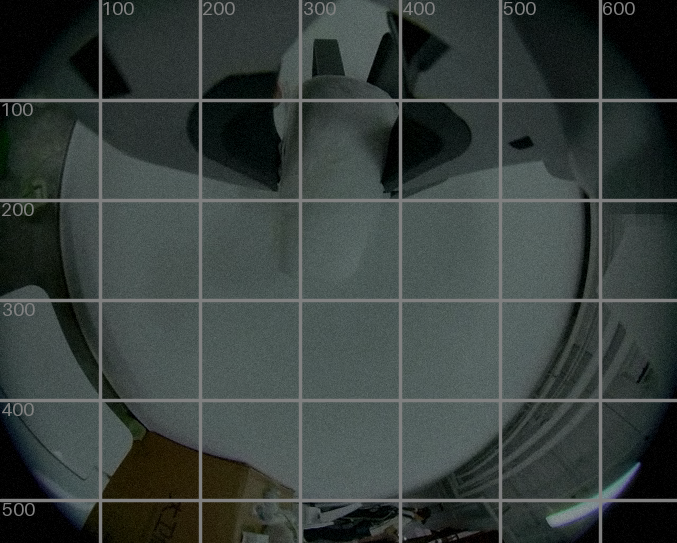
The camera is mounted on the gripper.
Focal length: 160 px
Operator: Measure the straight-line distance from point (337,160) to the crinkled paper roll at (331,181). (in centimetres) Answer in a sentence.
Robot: My estimate is 1.4 cm.
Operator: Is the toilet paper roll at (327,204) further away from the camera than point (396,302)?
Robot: no
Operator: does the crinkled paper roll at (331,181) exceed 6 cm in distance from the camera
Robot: yes
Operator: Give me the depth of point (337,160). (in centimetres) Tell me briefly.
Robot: 8.7 cm from the camera.
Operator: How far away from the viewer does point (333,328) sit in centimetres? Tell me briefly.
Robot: 21.3 cm.
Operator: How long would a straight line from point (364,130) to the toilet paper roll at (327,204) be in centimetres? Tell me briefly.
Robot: Roughly 5.5 cm.
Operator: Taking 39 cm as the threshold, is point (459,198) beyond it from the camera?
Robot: no
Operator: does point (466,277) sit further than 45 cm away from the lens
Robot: no
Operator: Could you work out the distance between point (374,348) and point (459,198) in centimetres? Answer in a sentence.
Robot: I'd say 25.8 cm.
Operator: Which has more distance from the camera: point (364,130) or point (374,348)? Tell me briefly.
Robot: Farther: point (374,348)
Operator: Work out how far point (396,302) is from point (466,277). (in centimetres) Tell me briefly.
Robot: Around 13.0 cm, point to point.
